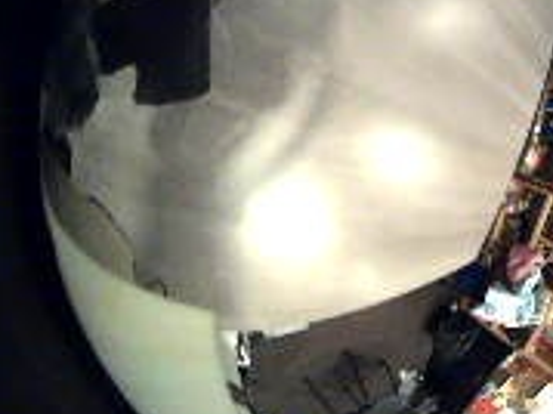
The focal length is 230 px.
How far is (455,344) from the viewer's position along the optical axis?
4.855 ft

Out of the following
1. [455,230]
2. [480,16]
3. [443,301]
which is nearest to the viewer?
[480,16]

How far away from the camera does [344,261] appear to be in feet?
1.139

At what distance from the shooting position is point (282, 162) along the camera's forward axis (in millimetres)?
276

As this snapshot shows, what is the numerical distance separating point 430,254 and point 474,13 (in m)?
0.428

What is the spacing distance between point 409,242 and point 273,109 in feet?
0.924

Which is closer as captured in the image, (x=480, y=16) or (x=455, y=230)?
(x=480, y=16)

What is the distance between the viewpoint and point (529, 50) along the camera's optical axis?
7.02 inches

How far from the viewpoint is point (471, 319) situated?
163.7 centimetres

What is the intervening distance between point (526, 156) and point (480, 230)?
5.353 feet

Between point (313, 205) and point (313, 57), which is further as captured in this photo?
point (313, 205)

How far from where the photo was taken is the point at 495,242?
1.392m

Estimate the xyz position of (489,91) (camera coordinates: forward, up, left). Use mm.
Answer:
(227, 180, -310)

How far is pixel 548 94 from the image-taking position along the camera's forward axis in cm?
76.2

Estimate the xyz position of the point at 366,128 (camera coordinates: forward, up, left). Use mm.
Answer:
(259, 91, -97)

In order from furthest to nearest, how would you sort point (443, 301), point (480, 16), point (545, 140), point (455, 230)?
point (443, 301) → point (545, 140) → point (455, 230) → point (480, 16)

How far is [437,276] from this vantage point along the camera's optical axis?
0.402 meters

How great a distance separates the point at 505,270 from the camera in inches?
36.65

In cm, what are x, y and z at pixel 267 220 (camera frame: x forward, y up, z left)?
(30.8, -1.6, 1.1)

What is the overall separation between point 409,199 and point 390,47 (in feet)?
0.710

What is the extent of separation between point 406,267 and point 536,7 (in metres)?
0.587

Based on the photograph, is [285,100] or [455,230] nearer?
[285,100]

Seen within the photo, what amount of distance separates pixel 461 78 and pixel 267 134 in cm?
27.4
